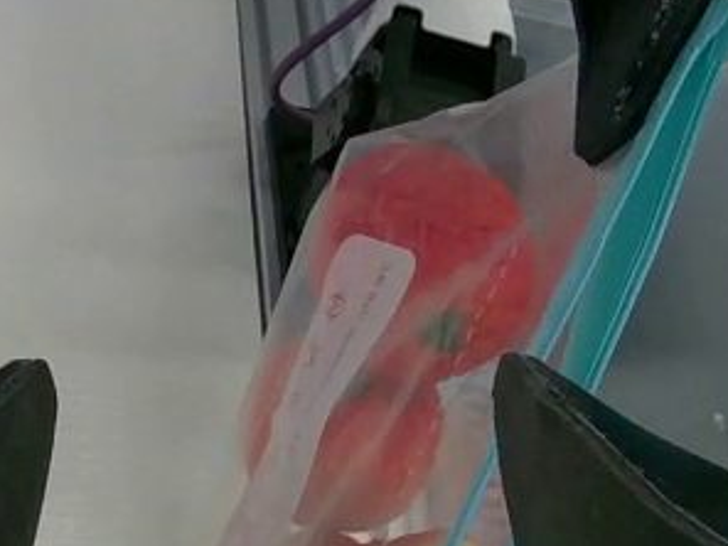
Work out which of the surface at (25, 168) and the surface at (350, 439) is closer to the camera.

surface at (350, 439)

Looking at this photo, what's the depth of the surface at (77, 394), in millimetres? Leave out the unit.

426

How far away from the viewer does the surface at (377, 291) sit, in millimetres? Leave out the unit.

248

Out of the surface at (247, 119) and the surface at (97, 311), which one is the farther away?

surface at (247, 119)

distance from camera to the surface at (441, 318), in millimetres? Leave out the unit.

230

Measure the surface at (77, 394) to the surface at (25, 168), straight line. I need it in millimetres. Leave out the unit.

135

